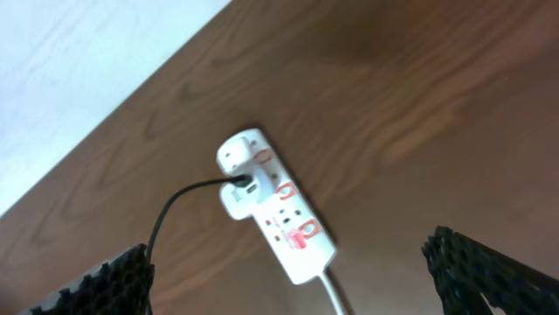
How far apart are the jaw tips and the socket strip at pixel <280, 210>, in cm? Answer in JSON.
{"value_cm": 25.7}

